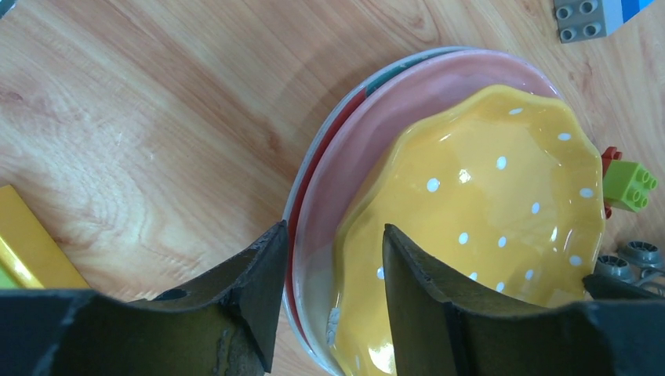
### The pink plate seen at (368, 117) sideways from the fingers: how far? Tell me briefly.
Something like 14 mm to the right.

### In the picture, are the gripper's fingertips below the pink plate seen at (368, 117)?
Yes.

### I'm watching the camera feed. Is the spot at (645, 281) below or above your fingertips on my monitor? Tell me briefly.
In the picture, the spot at (645, 281) is below the fingertips.

